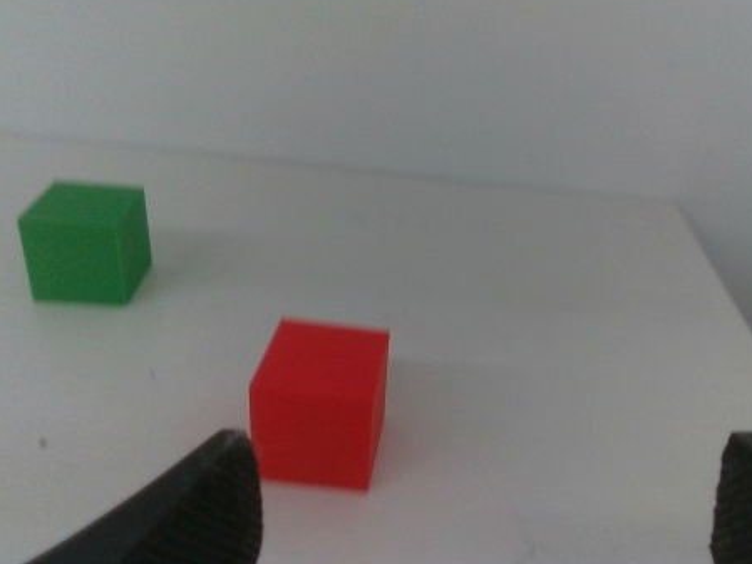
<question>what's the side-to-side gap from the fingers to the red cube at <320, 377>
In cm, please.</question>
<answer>left: 6.1 cm</answer>
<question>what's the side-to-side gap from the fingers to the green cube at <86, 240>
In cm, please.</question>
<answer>left: 20.6 cm</answer>
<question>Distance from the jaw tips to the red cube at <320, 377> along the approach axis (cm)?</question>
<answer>approximately 18.1 cm</answer>
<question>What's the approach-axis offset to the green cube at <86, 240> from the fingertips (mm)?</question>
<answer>approximately 294 mm</answer>
